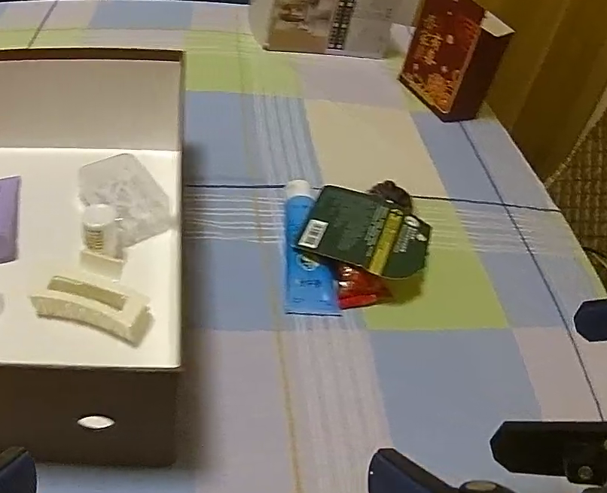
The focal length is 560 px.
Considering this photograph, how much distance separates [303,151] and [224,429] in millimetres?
309

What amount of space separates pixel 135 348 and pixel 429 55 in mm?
510

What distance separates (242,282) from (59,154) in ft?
0.685

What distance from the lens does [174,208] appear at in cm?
44.9

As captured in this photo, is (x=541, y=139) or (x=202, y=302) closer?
(x=202, y=302)

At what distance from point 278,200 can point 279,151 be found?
0.237 ft

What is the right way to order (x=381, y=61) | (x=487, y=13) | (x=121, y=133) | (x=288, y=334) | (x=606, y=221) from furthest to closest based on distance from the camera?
1. (x=606, y=221)
2. (x=381, y=61)
3. (x=487, y=13)
4. (x=121, y=133)
5. (x=288, y=334)

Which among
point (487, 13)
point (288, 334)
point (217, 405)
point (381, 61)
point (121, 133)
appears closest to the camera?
point (217, 405)

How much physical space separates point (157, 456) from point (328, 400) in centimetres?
12.8

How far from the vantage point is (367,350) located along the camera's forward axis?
41.5cm

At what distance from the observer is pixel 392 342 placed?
0.427 meters

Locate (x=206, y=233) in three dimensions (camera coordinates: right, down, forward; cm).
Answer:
(-7.7, -1.1, 45.0)

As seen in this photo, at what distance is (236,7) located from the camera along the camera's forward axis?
0.764m

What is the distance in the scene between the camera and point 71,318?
1.183ft

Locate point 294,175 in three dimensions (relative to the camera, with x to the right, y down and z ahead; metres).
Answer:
(-0.008, -0.067, 0.531)

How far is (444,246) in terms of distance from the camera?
523 mm

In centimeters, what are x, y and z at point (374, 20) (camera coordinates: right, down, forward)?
(10.0, -29.9, 70.1)

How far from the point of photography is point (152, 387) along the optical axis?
0.243m

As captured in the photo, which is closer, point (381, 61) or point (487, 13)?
point (487, 13)

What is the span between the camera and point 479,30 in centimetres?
59.2

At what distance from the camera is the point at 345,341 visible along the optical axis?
415mm

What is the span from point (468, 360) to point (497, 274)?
0.118 metres
